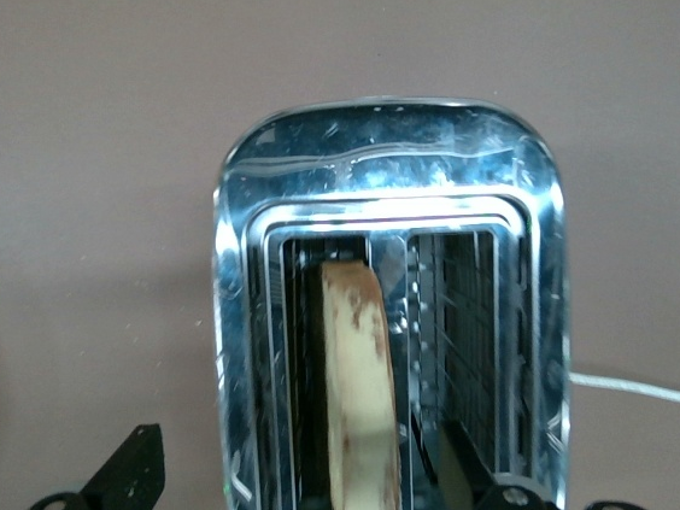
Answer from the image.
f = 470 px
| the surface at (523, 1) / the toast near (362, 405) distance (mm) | 345 |
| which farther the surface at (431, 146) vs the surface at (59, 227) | surface at (59, 227) |
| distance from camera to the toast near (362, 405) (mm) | 153 |
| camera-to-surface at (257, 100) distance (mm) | 366 |
